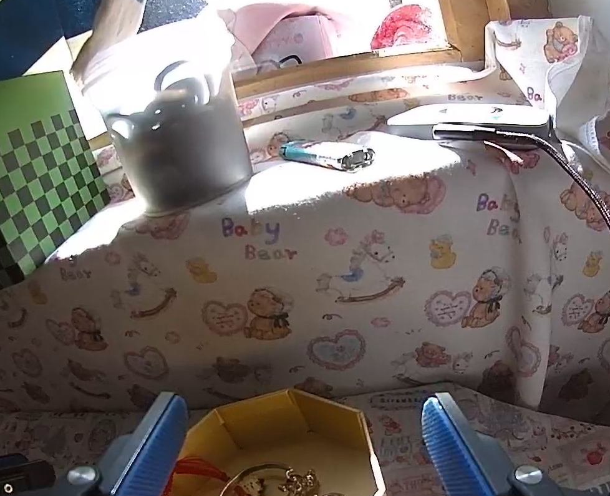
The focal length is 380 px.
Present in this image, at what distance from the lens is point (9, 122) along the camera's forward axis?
190 millimetres

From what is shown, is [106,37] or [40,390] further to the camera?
[40,390]

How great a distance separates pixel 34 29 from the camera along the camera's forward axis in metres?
0.195

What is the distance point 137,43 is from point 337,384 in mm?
239

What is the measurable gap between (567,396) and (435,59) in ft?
0.986

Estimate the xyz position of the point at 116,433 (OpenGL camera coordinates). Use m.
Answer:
(-0.149, -0.140, -0.247)

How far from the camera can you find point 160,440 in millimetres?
87

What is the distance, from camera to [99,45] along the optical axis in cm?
16.0

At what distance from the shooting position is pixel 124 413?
0.267 metres

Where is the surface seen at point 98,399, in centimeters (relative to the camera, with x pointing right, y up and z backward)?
(-17.5, -12.2, -26.8)

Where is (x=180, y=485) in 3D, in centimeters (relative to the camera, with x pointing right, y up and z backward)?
(-7.3, -13.4, -18.0)

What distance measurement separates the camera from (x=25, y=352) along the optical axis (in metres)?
0.250

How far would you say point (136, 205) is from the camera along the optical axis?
254mm

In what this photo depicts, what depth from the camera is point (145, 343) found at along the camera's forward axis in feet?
0.766

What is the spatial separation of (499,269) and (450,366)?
7.2cm

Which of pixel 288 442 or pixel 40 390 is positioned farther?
pixel 40 390

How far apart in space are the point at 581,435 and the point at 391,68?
303mm

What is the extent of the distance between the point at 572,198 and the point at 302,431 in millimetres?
208

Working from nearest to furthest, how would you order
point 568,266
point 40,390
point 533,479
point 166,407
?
1. point 533,479
2. point 166,407
3. point 568,266
4. point 40,390

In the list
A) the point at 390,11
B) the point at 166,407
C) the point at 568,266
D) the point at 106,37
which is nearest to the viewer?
the point at 166,407

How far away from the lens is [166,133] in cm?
19.2

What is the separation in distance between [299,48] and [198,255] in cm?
24.3

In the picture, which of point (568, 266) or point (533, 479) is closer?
point (533, 479)
